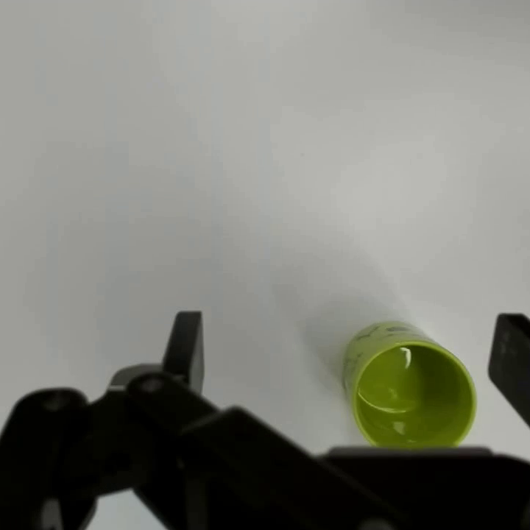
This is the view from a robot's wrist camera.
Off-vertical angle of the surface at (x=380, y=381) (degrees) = 87
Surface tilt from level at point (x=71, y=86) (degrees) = 0
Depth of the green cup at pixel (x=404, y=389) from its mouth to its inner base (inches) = 3.1
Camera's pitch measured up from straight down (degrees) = 5
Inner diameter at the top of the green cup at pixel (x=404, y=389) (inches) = 3.2
